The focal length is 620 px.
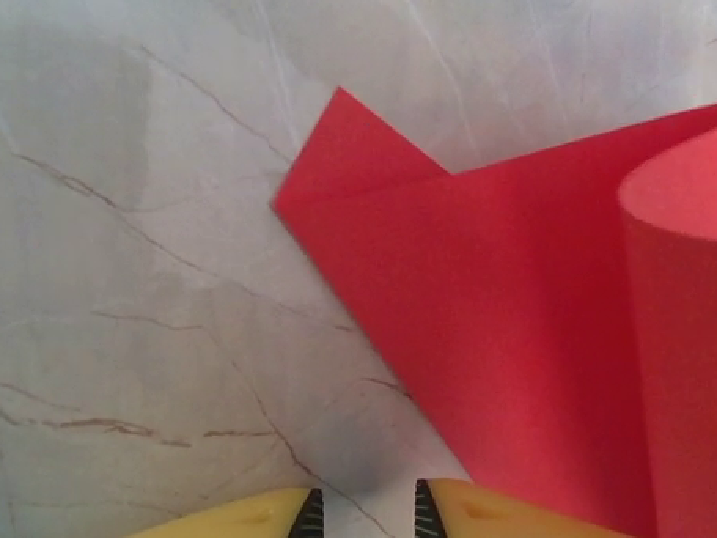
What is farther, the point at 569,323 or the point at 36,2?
the point at 569,323

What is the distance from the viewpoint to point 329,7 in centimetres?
7.8

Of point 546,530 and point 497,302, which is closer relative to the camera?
point 546,530

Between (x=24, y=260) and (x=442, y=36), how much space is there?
6.1cm

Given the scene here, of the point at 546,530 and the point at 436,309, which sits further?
the point at 436,309

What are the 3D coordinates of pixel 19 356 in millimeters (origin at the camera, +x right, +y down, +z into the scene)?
(-38, 10, 69)

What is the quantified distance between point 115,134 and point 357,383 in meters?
0.047

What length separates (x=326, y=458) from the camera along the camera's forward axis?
9.1 centimetres

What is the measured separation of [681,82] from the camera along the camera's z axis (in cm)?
11.2

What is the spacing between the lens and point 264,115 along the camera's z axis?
0.253 ft

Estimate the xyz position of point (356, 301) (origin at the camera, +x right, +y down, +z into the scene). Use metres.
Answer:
(0.000, 0.005, 0.088)

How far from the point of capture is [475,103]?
0.092m

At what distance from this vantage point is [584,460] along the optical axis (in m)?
0.105

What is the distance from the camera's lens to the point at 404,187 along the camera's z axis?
0.283 ft

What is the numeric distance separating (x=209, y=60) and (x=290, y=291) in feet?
0.101

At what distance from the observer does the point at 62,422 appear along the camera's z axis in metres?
0.073

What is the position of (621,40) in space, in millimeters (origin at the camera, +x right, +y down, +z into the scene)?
(44, -38, 103)

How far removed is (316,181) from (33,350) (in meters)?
0.039

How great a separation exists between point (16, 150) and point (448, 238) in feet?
0.184

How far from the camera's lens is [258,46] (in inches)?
2.95

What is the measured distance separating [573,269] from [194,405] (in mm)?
59
